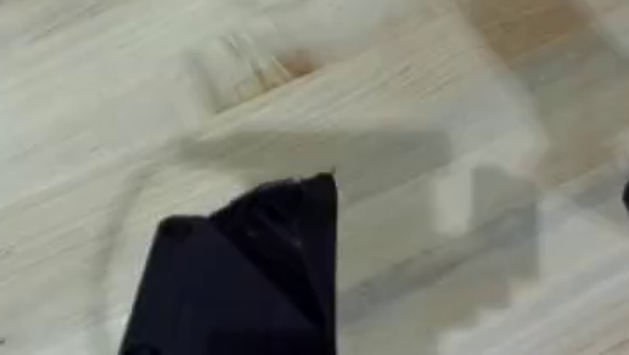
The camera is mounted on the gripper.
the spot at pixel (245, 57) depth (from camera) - 42.0 centimeters.
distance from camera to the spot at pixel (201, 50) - 41.9 centimeters.
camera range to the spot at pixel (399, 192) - 42.1 centimeters.
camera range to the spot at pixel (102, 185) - 41.6 centimeters.
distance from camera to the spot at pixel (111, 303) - 41.4 centimeters.
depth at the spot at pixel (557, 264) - 42.3 centimeters.
